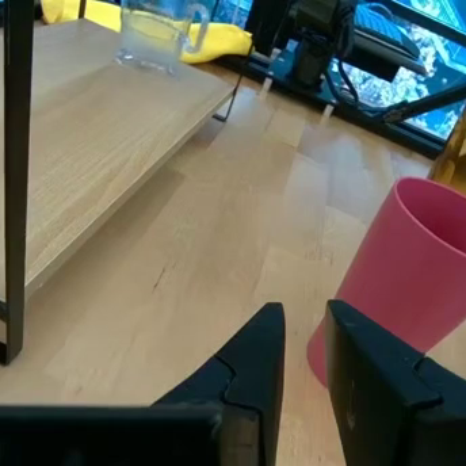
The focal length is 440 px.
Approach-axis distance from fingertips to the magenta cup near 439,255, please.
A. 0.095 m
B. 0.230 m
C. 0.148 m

A

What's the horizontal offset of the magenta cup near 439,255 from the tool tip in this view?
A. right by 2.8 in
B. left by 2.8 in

A

